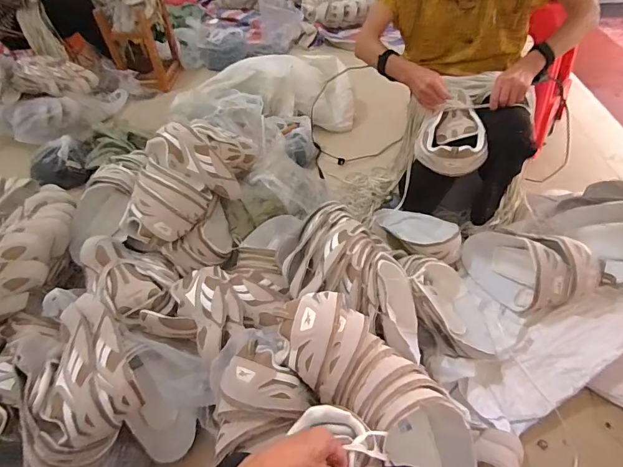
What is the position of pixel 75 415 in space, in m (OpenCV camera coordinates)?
(-0.389, 0.301, 0.660)

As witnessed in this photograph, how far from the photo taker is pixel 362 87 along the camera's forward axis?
71.38 inches

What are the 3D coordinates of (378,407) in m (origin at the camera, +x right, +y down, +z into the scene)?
(0.097, 0.252, 0.579)

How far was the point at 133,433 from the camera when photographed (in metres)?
0.82

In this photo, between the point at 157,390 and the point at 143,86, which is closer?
the point at 157,390

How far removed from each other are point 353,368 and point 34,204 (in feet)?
3.24

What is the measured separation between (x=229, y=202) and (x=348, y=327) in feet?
2.05

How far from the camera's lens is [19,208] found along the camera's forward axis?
107.2cm

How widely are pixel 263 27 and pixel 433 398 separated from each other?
88.73 inches

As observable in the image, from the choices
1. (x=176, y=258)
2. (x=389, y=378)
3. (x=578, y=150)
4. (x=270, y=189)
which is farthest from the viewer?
(x=578, y=150)

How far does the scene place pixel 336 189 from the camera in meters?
1.43

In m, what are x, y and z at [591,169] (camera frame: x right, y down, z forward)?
(0.944, -0.215, 1.348)

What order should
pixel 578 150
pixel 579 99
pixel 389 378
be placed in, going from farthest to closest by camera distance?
pixel 579 99
pixel 578 150
pixel 389 378

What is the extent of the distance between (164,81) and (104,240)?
151.1 centimetres

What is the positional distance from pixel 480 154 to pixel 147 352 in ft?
2.83

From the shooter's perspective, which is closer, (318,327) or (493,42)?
(318,327)

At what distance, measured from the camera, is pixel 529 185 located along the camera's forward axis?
1.14 meters

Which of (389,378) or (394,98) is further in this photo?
(394,98)

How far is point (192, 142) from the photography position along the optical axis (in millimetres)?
991

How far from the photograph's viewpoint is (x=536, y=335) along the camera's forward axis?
3.008 ft

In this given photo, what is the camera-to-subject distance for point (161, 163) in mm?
1032

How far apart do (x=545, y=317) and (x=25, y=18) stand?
2.45 m

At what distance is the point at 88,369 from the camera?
68.9 cm
